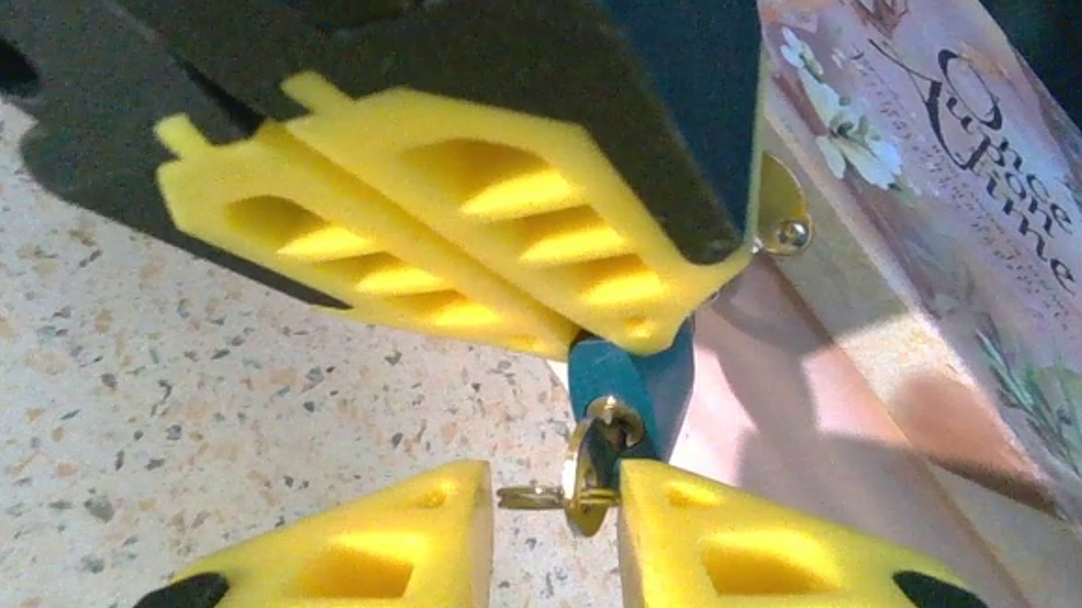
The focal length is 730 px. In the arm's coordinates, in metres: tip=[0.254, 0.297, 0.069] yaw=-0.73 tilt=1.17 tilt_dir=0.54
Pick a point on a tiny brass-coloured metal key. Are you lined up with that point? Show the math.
Tiny brass-coloured metal key: at (587, 479)
Where the gripper would land if lowered vertically: (553, 496)
Error right in the picture: about 0.001 m
Error up in the picture: about 0.001 m
Picture right, in the arm's axes = (cos(yaw), sin(yaw)) = (cos(-0.73), sin(-0.73)) = (0.745, -0.667)
Picture up, in the arm's axes = (-sin(yaw), cos(yaw)) = (0.667, 0.745)
Move = error right * picture right + error up * picture up = 0.001 * (0.745, -0.667) + 0.001 * (0.667, 0.745) = (0.001, 0.000) m
New position = tip + move = (0.254, 0.297) + (0.001, 0.000) = (0.255, 0.297) m
Length of the move = sqrt(0.001^2 + 0.000^2) = 0.001 m
Lined up (within 0.02 m)? 0.001 < 0.02, so yes
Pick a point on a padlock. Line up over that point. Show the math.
Padlock: at (623, 376)
Where the gripper would land if lowered vertically: (553, 496)
Error right in the picture: about 0.002 m
Error up in the picture: about 0.013 m
Picture right, in the arm's axes = (cos(yaw), sin(yaw)) = (cos(-0.73), sin(-0.73)) = (0.745, -0.667)
Picture up, in the arm's axes = (-sin(yaw), cos(yaw)) = (0.667, 0.745)
Move = error right * picture right + error up * picture up = 0.002 * (0.745, -0.667) + 0.013 * (0.667, 0.745) = (0.010, 0.008) m
New position = tip + move = (0.254, 0.297) + (0.010, 0.008) = (0.264, 0.305) m
Length of the move = sqrt(0.010^2 + 0.008^2) = 0.013 m
Lined up before the move (within 0.02 m)? 0.013 < 0.02, so yes
